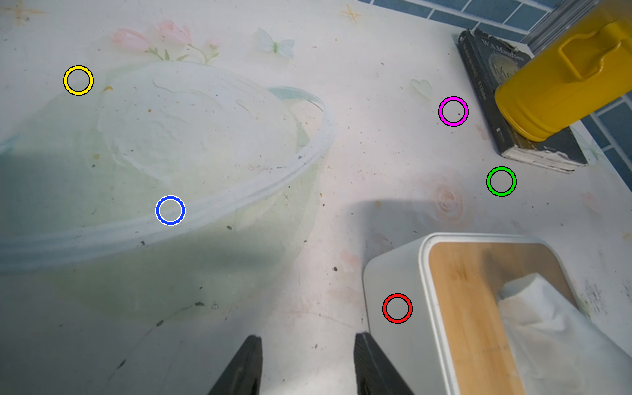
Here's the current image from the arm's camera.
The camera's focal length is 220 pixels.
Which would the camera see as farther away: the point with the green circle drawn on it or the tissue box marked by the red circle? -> point with the green circle drawn on it
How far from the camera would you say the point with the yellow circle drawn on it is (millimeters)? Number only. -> 159
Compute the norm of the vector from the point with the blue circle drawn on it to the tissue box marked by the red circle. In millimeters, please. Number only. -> 154
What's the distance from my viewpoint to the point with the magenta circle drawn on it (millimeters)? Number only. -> 293
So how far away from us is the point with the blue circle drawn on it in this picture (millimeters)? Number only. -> 146
